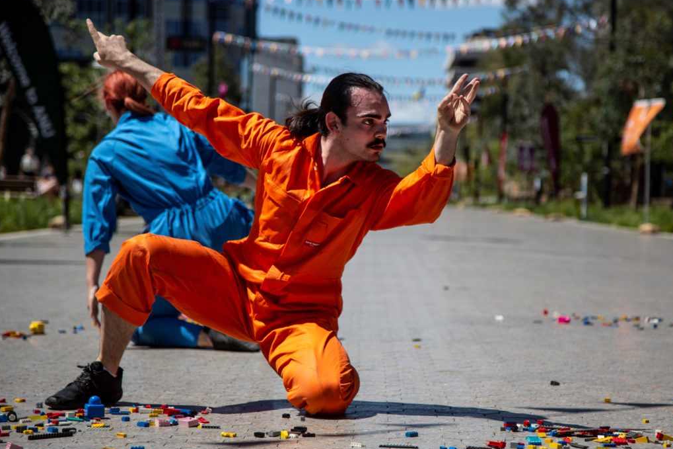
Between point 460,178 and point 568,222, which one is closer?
point 568,222

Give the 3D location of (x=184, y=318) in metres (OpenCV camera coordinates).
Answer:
(-0.99, 0.61, 6.80)

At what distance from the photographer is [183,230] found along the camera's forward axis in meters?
6.10

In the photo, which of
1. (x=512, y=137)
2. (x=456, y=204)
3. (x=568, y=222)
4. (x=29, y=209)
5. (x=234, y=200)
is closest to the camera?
(x=234, y=200)

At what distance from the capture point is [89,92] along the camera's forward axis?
19.8 ft

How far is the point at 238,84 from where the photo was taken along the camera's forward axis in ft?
216

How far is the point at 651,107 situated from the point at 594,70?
1220 inches

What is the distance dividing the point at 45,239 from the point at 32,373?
1334 cm

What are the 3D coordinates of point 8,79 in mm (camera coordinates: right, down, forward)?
(-7805, -3462, 24814)

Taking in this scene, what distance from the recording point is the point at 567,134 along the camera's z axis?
139 feet

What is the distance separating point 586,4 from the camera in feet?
181

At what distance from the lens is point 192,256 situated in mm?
4505

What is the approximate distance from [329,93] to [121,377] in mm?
1560

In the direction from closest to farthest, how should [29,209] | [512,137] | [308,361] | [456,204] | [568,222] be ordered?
1. [308,361]
2. [29,209]
3. [568,222]
4. [512,137]
5. [456,204]

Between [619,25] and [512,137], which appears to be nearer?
[619,25]

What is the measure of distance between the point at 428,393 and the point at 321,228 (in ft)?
4.34

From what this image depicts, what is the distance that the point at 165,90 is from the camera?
4564 millimetres

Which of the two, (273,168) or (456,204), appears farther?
(456,204)

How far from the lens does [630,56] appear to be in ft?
114

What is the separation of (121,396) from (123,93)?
205 centimetres

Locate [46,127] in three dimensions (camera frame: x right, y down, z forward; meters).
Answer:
(-4.34, -1.45, 15.59)

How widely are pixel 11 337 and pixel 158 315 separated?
1140mm

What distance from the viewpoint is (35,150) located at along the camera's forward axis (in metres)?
64.8
